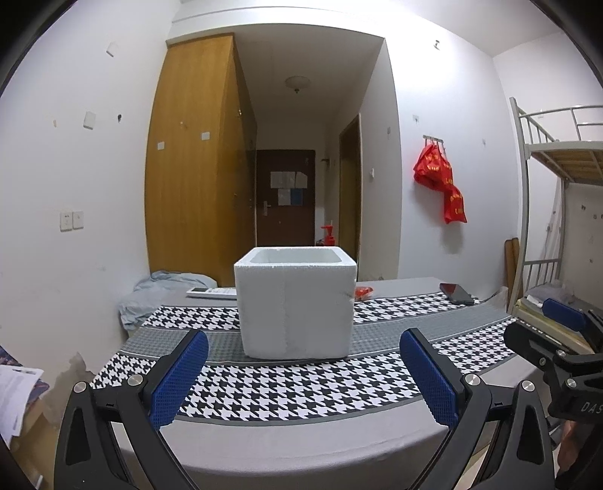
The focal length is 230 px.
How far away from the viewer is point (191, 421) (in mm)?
214

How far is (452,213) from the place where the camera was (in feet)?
4.759

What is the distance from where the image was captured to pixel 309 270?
0.325 m

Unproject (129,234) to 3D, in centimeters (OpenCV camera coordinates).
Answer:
(-115.0, -18.6, 120.7)

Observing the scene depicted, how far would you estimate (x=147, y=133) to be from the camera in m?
1.243

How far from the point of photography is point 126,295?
1155 mm

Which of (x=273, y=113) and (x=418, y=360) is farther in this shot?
(x=273, y=113)

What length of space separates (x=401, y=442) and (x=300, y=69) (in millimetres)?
2854

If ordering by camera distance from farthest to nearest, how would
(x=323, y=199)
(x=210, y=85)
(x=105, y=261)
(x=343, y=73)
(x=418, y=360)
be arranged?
(x=323, y=199) > (x=343, y=73) > (x=210, y=85) > (x=105, y=261) > (x=418, y=360)

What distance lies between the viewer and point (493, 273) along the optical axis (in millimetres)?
1719

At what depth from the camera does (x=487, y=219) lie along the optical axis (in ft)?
5.212

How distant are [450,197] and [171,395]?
1852 mm

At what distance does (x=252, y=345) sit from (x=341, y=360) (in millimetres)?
148

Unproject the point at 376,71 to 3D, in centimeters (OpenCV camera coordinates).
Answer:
(66.0, -172.8, 148.4)

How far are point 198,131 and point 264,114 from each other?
2.439 metres

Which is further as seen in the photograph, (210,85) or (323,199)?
(323,199)

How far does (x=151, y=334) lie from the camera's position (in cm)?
40.2
